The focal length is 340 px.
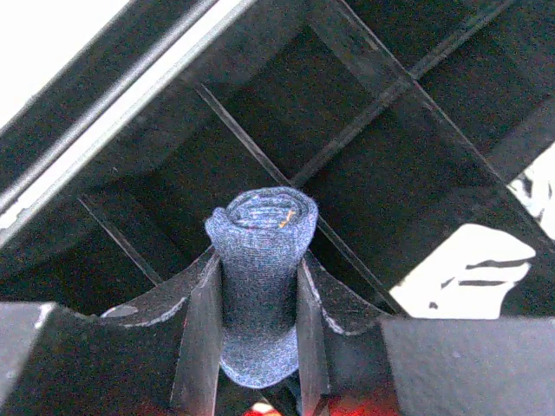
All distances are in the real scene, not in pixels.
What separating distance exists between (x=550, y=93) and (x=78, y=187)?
27.9 centimetres

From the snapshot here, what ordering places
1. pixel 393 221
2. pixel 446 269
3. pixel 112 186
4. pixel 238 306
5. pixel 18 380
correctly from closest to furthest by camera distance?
pixel 18 380 → pixel 238 306 → pixel 446 269 → pixel 112 186 → pixel 393 221

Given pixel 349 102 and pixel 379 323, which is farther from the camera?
pixel 349 102

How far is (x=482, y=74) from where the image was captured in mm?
208

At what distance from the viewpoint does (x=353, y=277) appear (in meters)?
0.200

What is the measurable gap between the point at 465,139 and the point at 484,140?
0.047 m

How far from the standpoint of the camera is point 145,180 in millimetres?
234

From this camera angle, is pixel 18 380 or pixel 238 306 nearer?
pixel 18 380

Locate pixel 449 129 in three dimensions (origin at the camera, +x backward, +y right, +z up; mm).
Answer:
(-177, 91, 42)

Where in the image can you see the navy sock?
[260, 221]

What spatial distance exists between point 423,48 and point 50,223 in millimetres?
239

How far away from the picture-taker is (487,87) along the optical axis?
0.685 ft

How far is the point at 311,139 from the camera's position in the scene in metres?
0.224

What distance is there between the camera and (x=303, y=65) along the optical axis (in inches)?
8.62

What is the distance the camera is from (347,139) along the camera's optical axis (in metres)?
0.187

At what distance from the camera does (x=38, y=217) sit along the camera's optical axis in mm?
171

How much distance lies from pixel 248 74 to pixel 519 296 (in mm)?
210

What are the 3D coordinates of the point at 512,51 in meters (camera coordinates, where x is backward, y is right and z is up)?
(-0.206, 0.145, 0.098)
